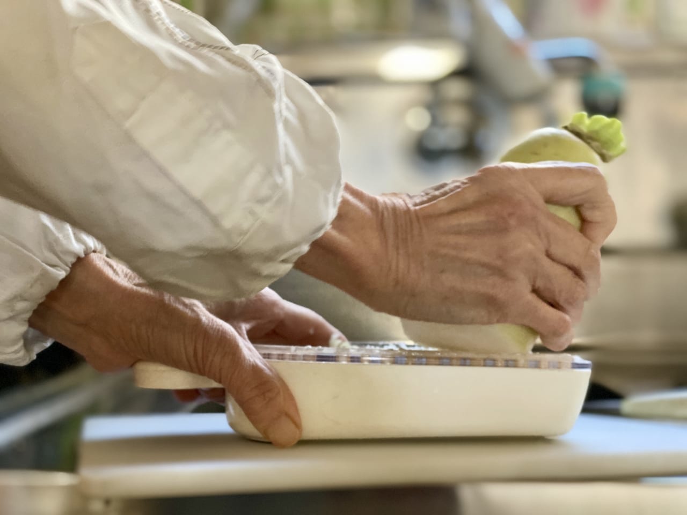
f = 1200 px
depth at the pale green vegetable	0.704 m
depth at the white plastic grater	0.646 m
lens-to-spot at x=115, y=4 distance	0.563 m
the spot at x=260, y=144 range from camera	0.555 m
